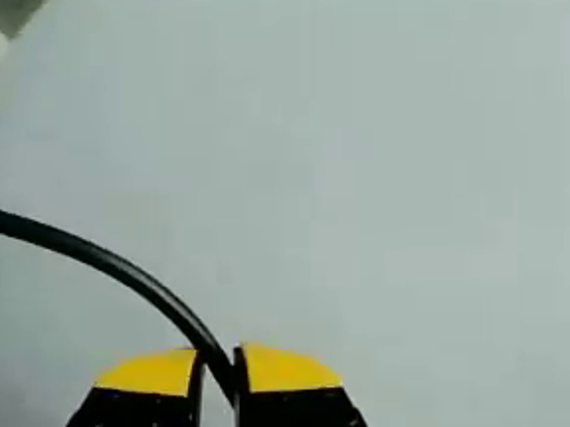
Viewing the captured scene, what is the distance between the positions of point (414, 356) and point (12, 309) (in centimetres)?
27.4

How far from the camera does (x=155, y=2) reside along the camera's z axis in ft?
1.36

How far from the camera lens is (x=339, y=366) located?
0.18 m

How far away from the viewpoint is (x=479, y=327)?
164 millimetres

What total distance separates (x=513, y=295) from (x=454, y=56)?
14.8 centimetres

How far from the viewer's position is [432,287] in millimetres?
181

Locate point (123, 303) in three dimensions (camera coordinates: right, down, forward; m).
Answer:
(-0.094, 0.057, 0.235)

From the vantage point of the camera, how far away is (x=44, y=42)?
0.50 meters

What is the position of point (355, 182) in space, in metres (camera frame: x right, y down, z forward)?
(0.037, -0.015, 0.220)

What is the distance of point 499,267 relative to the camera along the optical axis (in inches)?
6.78

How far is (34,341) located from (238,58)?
26.0 cm

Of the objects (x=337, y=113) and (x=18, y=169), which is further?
(x=18, y=169)

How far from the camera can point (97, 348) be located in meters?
0.22

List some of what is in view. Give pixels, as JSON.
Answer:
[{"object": "cable", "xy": [26, 232]}]

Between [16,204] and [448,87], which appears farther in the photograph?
[16,204]

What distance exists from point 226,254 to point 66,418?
0.14m

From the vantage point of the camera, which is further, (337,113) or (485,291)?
(337,113)

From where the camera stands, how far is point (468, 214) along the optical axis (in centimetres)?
18.9
